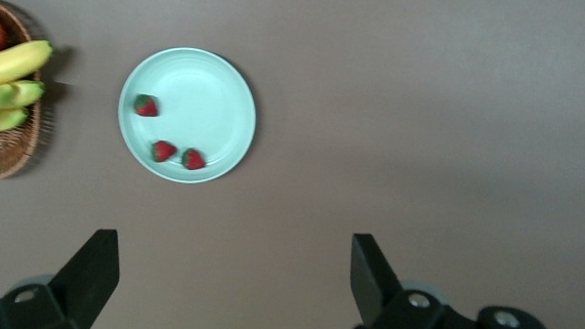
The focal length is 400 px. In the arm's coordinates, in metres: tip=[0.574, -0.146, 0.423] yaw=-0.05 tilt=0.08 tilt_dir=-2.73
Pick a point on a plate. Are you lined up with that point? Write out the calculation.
Plate: pixel (206, 104)
Going straight down, the gripper lands at: (273, 112)
Error right in the picture: about -0.099 m
Error up in the picture: about 0.015 m
Picture right, in the arm's axes = (cos(yaw), sin(yaw)) = (cos(-0.05), sin(-0.05)) = (0.999, -0.050)
Picture up, in the arm's axes = (-sin(yaw), cos(yaw)) = (0.050, 0.999)
Move = error right * picture right + error up * picture up = -0.099 * (0.999, -0.050) + 0.015 * (0.050, 0.999) = (-0.098, 0.020) m
New position = tip + move = (0.574, -0.146) + (-0.098, 0.020) = (0.476, -0.126) m
Distance to move = sqrt((-0.098)^2 + 0.020^2) = 0.100 m
Lined up (within 0.02 m)? 0.100 >= 0.02, so no
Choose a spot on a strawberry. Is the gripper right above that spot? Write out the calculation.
Strawberry: pixel (192, 158)
Going straight down, the gripper lands at: (273, 112)
Error right in the picture: about -0.120 m
Error up in the picture: about -0.064 m
Picture right, in the arm's axes = (cos(yaw), sin(yaw)) = (cos(-0.05), sin(-0.05)) = (0.999, -0.050)
Picture up, in the arm's axes = (-sin(yaw), cos(yaw)) = (0.050, 0.999)
Move = error right * picture right + error up * picture up = -0.120 * (0.999, -0.050) + (-0.064) * (0.050, 0.999) = (-0.123, -0.058) m
New position = tip + move = (0.574, -0.146) + (-0.123, -0.058) = (0.451, -0.204) m
Distance to move = sqrt((-0.123)^2 + (-0.058)^2) = 0.136 m
Lined up (within 0.02 m)? 0.136 >= 0.02, so no
